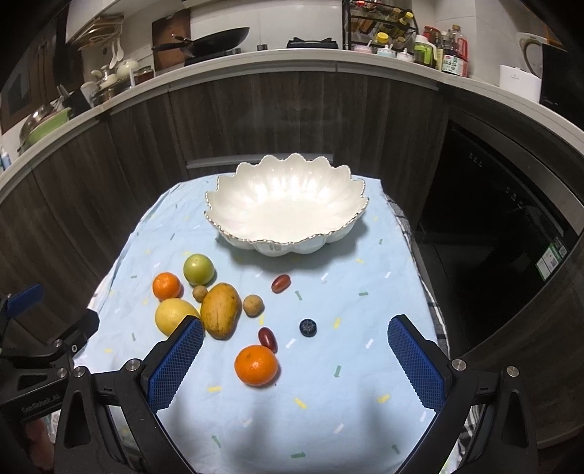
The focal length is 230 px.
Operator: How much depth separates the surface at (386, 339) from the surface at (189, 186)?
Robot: 277 mm.
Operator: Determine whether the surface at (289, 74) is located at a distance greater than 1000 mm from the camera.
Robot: No.
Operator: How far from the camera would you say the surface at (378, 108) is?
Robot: 599 mm.
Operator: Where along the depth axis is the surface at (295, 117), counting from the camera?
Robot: 657 mm.
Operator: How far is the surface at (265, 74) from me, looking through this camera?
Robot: 545 mm.
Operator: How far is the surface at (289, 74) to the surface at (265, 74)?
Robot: 75 mm.
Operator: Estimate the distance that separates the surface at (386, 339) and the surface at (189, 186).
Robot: 553 mm.
